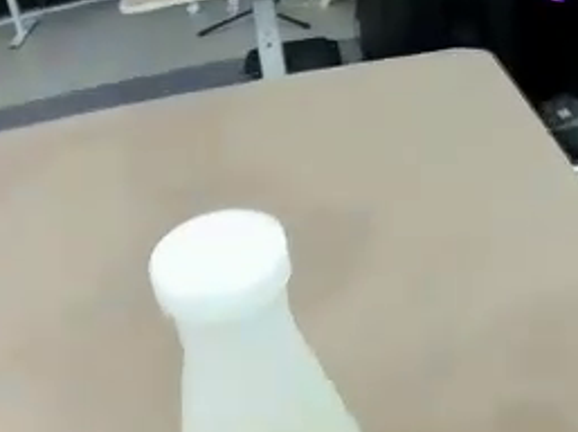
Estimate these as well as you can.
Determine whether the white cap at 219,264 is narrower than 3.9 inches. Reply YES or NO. YES
